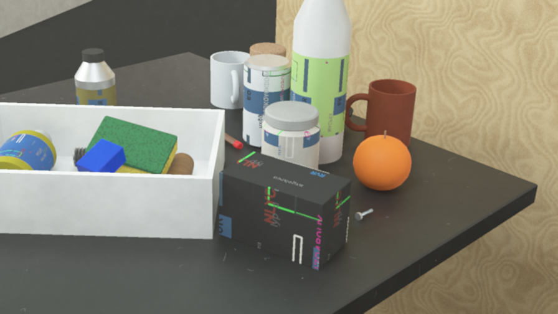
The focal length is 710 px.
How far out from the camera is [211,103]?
1.17m

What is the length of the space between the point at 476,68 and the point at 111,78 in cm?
63.2

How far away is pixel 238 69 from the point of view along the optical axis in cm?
112.3

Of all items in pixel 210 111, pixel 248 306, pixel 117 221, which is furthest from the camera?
pixel 210 111

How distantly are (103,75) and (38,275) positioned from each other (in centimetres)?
37.3

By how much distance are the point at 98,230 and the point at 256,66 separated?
0.32 m

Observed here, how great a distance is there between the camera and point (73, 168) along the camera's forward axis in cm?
93.0

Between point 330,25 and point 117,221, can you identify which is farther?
point 330,25

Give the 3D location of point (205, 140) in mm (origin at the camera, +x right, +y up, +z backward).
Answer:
(-98, 22, -952)

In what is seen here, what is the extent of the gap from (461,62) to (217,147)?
60.9cm

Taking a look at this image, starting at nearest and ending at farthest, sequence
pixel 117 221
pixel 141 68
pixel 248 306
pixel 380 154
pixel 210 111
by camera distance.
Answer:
1. pixel 248 306
2. pixel 117 221
3. pixel 380 154
4. pixel 210 111
5. pixel 141 68

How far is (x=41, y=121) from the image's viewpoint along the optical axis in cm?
94.0

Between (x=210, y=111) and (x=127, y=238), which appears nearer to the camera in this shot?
(x=127, y=238)

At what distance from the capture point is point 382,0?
1.36 meters

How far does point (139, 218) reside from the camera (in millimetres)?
780

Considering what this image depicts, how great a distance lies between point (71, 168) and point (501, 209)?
1.809ft

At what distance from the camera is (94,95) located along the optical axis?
3.308 feet

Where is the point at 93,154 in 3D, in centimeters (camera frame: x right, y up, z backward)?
(-21.1, 0.3, -80.9)

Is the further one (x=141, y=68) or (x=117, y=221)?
(x=141, y=68)

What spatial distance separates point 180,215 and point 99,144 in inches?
5.23

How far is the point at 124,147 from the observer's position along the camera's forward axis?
2.795 ft

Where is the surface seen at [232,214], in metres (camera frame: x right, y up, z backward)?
(-0.051, -0.062, -0.778)

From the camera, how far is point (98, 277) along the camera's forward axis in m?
0.72
